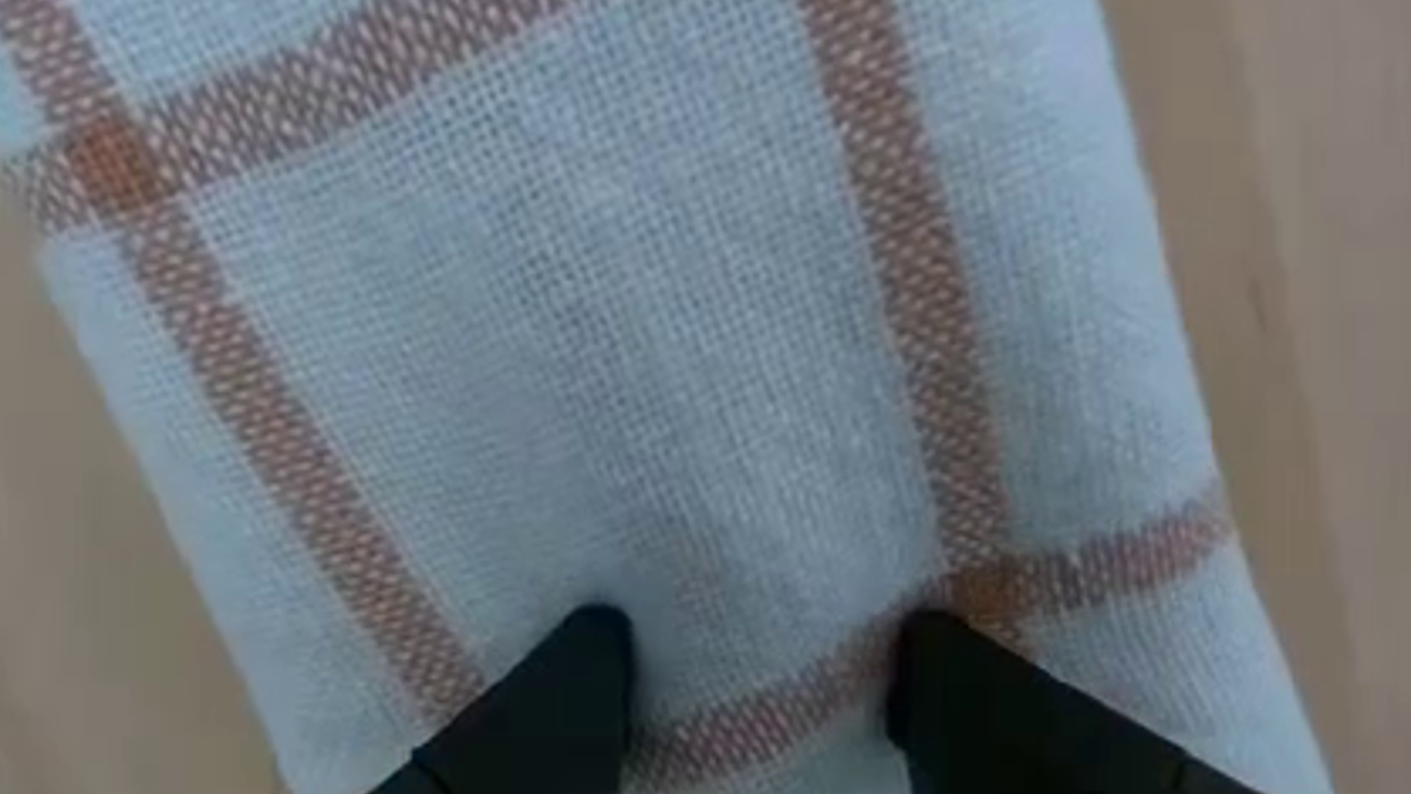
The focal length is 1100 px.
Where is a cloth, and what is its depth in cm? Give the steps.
Position in the image: (585, 197)
Opposite edges: (182, 550), (1159, 260)
Size in the image = √((1159 − 182)² + (550 − 260)²) = 1019 px
Physical size ≈ 8.9 cm
Distance from the camera = focal length × physical size ÷ size in the image = 1100 × 8.9 ÷ 1019 = 9.6 cm
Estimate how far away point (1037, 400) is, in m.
0.094
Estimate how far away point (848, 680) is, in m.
0.104
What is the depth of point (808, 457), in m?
0.097
